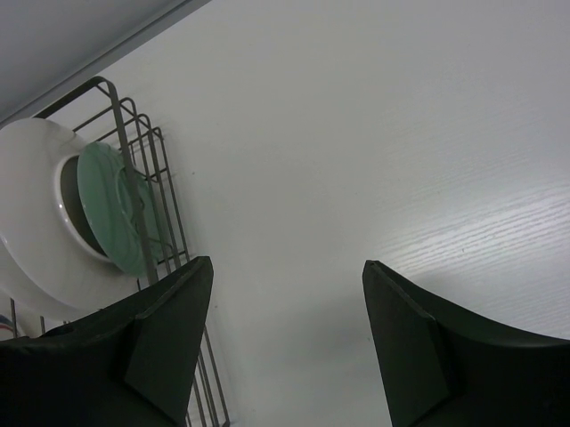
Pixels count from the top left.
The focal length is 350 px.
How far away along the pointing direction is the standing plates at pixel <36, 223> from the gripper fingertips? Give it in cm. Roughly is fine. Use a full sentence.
Measured along the approach axis, the fingertips are short of the standing plates at pixel <36, 223> by 10 cm.
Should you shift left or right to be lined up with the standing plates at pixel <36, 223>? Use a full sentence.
Relative to my fingers, the standing plates at pixel <36, 223> is on my left.
